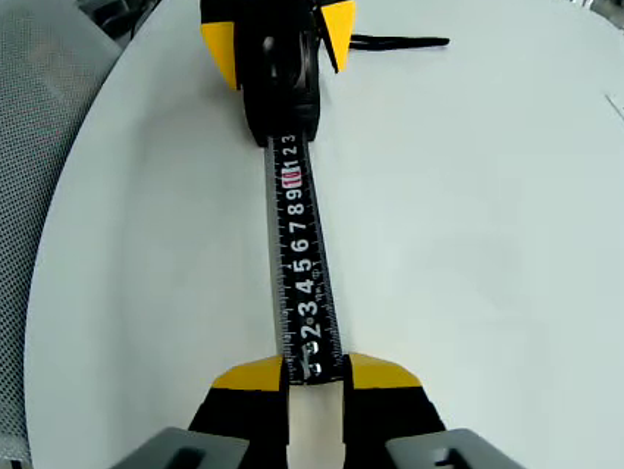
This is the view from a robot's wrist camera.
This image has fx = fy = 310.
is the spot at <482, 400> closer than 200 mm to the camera yes
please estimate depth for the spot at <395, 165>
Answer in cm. about 17.4 cm
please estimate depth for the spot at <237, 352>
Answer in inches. about 5.2 in
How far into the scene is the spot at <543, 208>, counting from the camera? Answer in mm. about 156 mm
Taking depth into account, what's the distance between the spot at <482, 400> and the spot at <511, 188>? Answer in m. about 0.125 m
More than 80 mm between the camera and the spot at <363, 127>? yes
